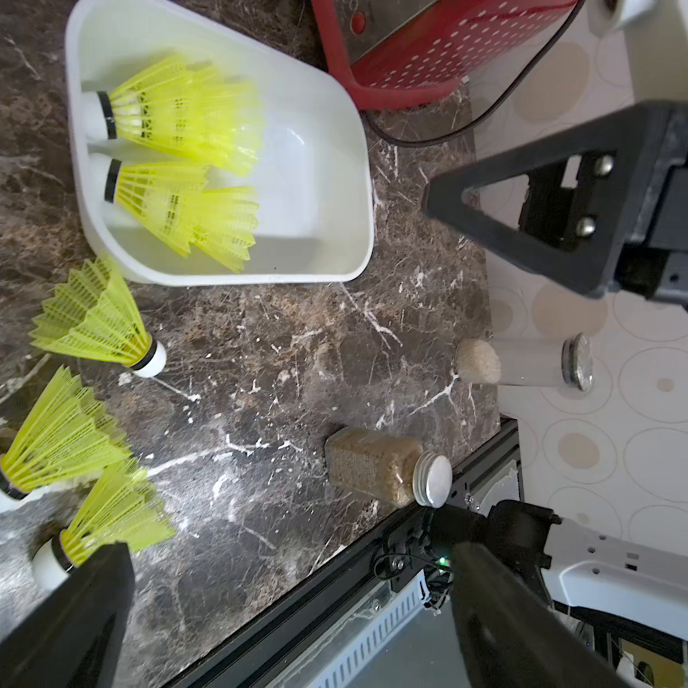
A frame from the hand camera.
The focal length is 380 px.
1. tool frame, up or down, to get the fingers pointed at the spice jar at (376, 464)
down
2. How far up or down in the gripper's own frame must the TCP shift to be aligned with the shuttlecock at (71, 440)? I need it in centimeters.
5.1 down
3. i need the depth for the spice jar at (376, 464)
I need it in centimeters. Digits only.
34.8
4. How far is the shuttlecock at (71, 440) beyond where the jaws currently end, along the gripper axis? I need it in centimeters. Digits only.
10.3
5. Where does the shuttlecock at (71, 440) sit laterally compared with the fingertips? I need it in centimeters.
11.9 to the left
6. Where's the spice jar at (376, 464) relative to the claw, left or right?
right
